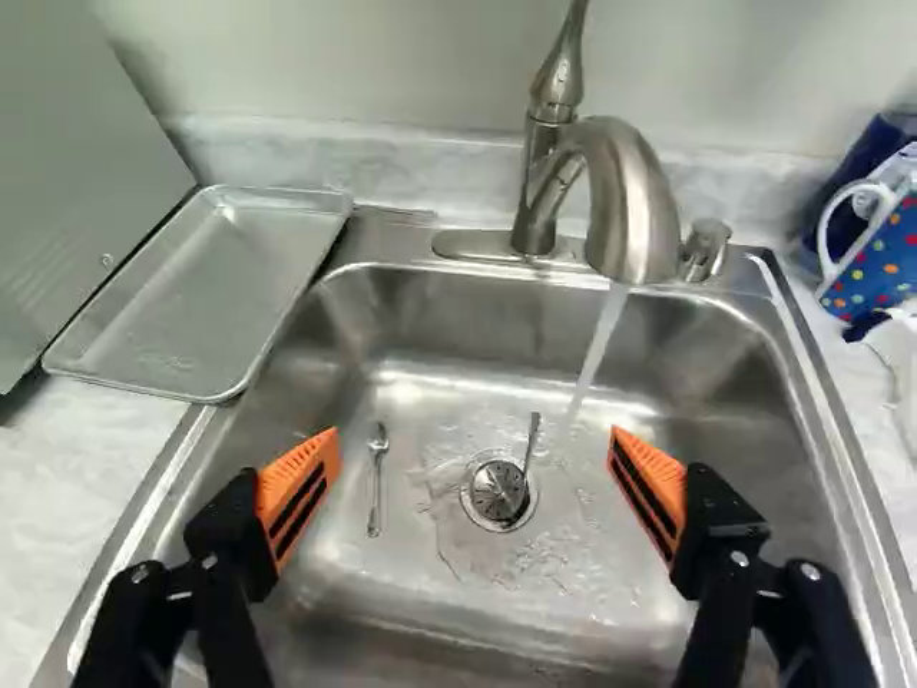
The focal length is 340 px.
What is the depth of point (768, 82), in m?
0.348
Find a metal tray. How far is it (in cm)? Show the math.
Pixel: (182, 326)
Edge pixels: (125, 387), (317, 190)
Apparent span = √((317 − 125)² + (387 − 190)²) = 275 px
True span ≈ 32.8 cm
Distance = focal length × true span / apparent span = 340 × 32.8 / 275 = 40.6 cm
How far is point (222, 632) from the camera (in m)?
0.086
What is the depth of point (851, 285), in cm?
35.5
